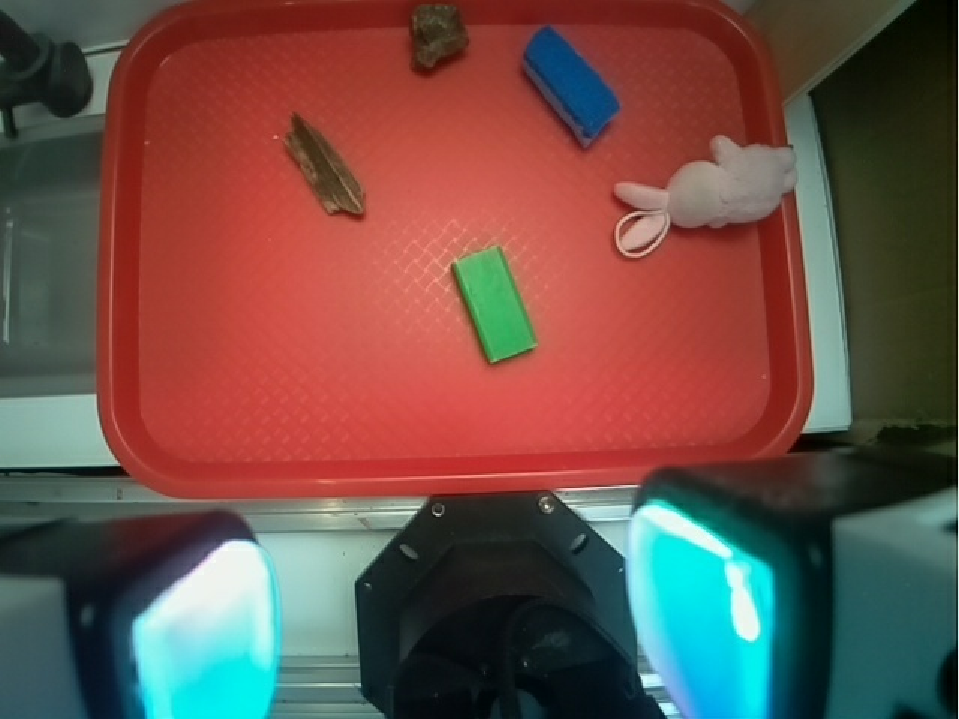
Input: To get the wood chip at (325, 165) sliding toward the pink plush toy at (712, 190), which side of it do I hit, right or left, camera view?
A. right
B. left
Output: B
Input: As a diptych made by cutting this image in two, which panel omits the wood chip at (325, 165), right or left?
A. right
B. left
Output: A
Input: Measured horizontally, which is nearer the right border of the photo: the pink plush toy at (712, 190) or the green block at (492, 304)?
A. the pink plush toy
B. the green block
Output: A
